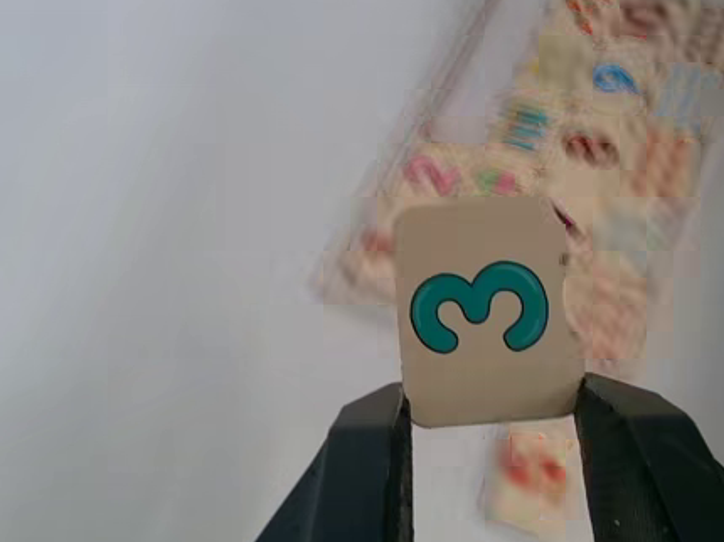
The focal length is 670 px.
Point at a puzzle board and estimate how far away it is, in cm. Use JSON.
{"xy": [586, 96], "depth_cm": 28.1}
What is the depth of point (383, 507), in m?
0.067
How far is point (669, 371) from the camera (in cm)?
24.1
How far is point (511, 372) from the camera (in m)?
0.099
